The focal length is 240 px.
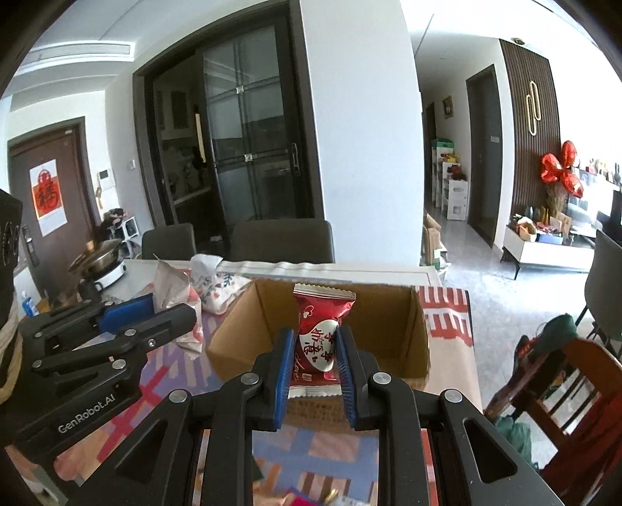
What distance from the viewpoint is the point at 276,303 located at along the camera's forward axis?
36.1 cm

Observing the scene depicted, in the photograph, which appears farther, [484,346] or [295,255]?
[484,346]

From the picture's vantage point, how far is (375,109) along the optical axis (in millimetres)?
1064

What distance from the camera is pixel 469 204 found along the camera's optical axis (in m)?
2.789

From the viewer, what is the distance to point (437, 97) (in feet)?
10.432

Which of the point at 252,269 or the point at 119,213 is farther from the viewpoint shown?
the point at 119,213

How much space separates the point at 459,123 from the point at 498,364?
3408 mm

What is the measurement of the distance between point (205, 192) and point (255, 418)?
285.7cm

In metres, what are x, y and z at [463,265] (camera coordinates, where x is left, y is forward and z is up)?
(-1.421, 1.978, 0.024)

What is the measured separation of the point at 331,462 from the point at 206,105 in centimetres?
193.3

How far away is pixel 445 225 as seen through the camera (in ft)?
9.544

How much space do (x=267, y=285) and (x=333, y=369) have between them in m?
0.245

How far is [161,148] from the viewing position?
166.4 centimetres

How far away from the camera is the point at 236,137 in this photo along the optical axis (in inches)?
55.53

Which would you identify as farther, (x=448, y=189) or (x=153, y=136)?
(x=448, y=189)

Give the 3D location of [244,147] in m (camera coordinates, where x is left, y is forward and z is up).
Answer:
(0.480, 1.442, 0.821)

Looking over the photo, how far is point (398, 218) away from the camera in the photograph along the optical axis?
134.3 centimetres
